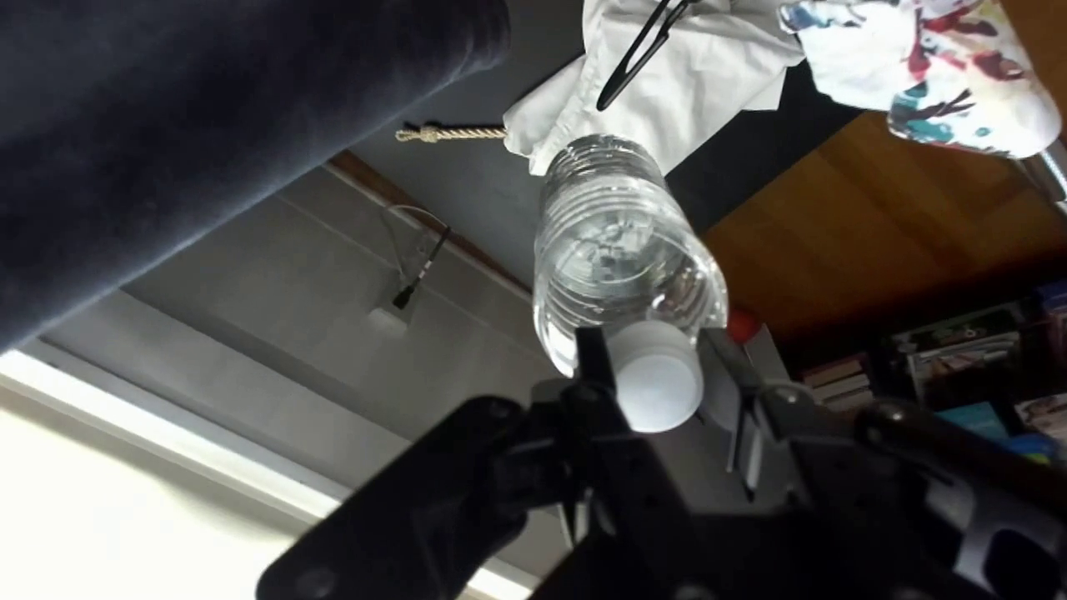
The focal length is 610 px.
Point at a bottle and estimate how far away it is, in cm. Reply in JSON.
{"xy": [628, 272], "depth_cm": 19.8}
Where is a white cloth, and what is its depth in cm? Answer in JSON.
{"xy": [713, 73], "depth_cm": 69.2}
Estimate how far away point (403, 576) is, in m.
0.083
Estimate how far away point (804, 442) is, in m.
0.103
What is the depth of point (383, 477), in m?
0.101
